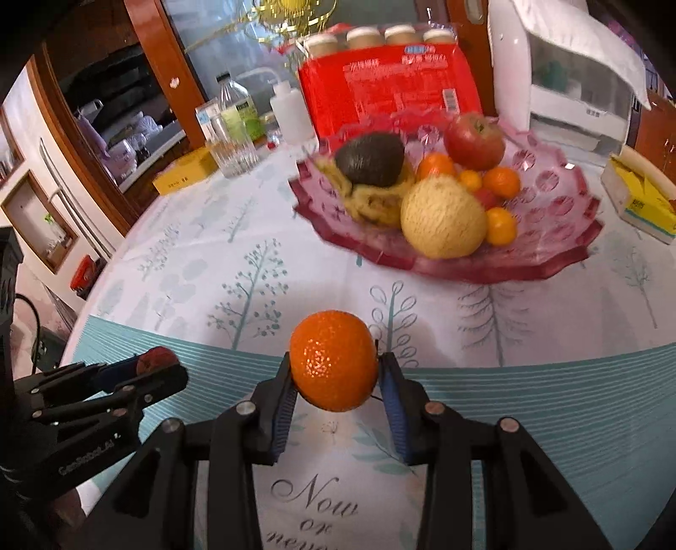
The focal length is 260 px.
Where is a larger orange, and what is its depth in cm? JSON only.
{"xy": [332, 348], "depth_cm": 9.5}
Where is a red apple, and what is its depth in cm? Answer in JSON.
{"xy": [472, 140], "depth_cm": 18.9}
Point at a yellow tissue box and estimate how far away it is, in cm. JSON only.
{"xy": [198, 165], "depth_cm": 43.8}
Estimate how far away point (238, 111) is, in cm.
39.9
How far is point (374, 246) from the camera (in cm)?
13.8
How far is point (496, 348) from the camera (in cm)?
15.2
